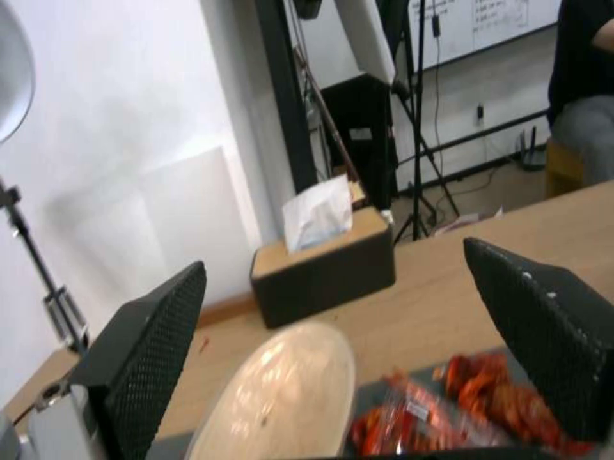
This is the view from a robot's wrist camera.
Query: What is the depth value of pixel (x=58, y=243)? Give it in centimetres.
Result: 59.8 centimetres or so.
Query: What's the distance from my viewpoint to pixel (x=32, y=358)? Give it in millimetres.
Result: Approximately 674 millimetres.
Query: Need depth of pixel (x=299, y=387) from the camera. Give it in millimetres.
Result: 350 millimetres or so.
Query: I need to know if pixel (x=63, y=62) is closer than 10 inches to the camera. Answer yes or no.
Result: No.
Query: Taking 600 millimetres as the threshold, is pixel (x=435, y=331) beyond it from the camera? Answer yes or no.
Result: No.
